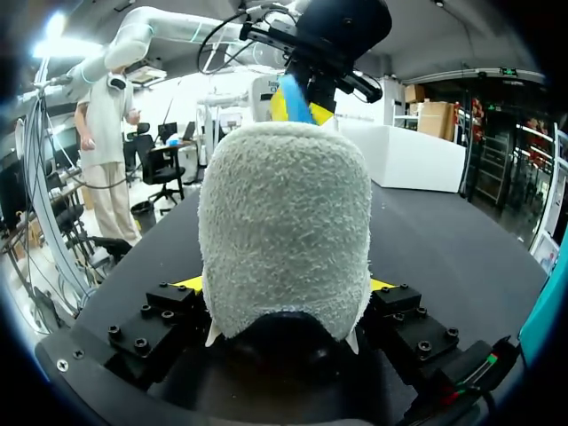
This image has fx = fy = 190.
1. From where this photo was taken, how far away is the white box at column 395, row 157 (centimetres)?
About 35.3 cm.
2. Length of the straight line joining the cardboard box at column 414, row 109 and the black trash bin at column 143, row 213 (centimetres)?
About 527.7 cm.
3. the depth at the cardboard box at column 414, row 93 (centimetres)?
About 305.6 cm.
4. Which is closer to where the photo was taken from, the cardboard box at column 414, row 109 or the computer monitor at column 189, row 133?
The computer monitor.
